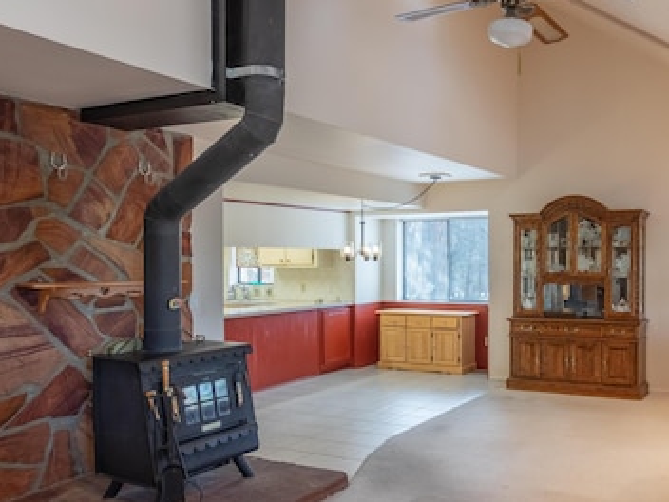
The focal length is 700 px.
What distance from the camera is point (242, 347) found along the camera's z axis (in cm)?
443

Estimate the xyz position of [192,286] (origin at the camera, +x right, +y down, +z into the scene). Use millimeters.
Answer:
(-1019, 251, 5334)

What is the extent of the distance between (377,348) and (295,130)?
216 inches

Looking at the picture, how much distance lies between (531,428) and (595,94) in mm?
3676

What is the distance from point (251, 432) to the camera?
4.40 meters

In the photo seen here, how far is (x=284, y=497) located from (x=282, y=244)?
4390 mm

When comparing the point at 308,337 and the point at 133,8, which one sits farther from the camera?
the point at 308,337

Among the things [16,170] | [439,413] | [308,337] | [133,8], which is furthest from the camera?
[308,337]

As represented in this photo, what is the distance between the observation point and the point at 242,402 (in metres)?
4.37

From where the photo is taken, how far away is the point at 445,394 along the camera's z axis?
7.49 m

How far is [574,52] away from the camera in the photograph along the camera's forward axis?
7301 millimetres

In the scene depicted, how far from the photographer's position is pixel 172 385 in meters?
3.98

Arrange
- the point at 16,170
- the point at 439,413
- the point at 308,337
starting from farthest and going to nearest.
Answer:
the point at 308,337, the point at 439,413, the point at 16,170

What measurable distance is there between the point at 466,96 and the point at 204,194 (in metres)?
3.44

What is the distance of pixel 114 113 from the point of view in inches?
166

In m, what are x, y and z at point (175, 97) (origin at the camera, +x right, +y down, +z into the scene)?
(-0.84, -0.82, 3.85)

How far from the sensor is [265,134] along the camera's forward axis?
365cm

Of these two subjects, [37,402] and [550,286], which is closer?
[37,402]

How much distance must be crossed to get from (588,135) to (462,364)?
3234mm

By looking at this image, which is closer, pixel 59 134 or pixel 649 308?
pixel 59 134

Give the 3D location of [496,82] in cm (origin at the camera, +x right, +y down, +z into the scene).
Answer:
(173, -179, 725)

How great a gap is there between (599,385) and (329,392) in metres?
2.83

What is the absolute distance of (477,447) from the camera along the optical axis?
17.0 feet
